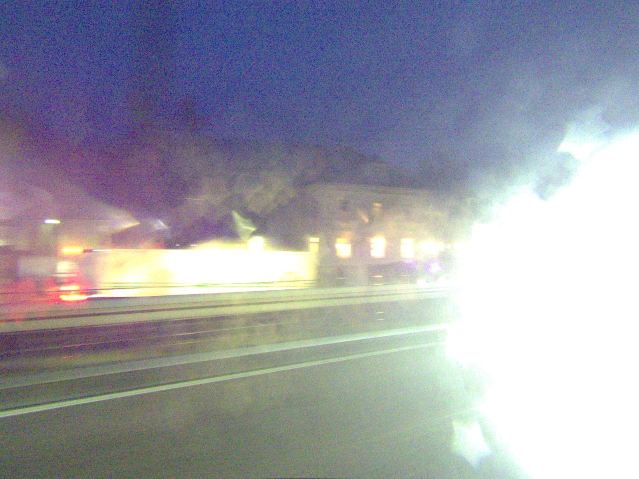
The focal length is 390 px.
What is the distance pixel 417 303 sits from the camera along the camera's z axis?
7.88 meters

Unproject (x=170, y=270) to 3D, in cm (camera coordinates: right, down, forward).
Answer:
(-953, 192, 2486)

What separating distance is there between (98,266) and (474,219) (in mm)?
41696

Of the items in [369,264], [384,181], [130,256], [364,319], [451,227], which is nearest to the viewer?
[364,319]

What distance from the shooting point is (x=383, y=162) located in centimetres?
4441

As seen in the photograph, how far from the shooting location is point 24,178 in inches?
2513

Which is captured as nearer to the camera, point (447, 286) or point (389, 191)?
point (447, 286)

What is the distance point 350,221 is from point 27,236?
28.8 metres

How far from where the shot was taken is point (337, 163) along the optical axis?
43.9 metres

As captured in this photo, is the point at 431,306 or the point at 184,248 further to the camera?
the point at 184,248

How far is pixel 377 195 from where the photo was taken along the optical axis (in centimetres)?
4410

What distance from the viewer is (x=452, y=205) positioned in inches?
2060

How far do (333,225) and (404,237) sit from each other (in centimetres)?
1001

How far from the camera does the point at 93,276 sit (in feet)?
77.8

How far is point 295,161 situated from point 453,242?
33389 millimetres

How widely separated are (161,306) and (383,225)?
4076cm

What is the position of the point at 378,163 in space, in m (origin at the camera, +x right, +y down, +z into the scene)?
(6.57, -8.16, 44.25)

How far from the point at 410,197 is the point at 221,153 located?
2736cm

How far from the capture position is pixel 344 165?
44.8 m

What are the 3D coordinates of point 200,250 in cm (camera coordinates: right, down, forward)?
(-770, 67, 2529)

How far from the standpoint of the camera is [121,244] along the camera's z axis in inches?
955

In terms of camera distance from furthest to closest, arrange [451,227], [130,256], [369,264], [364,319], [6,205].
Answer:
[451,227] → [369,264] → [6,205] → [130,256] → [364,319]

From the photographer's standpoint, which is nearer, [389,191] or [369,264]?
[369,264]
